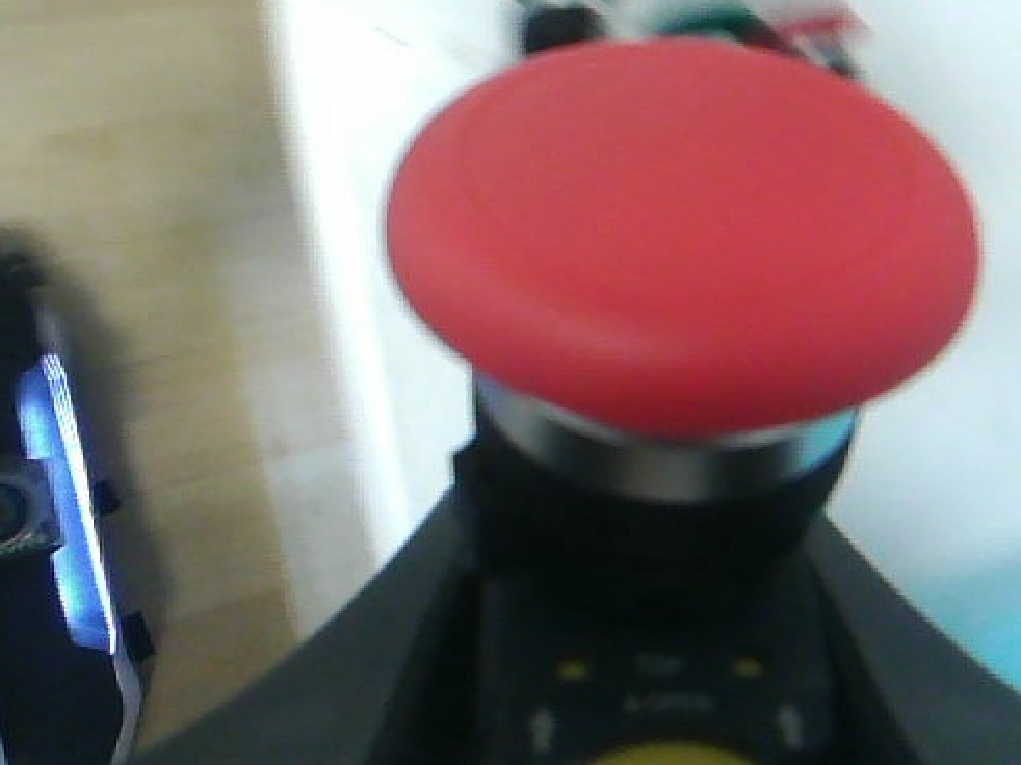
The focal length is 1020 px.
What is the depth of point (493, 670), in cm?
7.7
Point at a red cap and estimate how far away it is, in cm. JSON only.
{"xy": [681, 235], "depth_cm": 7.3}
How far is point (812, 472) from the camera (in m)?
0.084
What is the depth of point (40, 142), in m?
1.045
